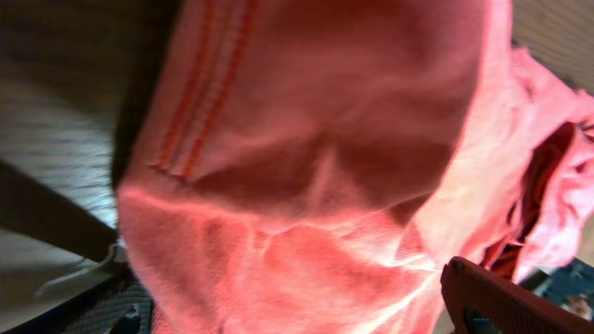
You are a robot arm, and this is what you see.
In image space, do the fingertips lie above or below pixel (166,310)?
above

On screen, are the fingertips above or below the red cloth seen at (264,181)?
below

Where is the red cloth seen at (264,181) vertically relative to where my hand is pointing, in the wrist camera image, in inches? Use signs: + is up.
+1.3

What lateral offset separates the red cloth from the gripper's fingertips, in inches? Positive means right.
-0.3

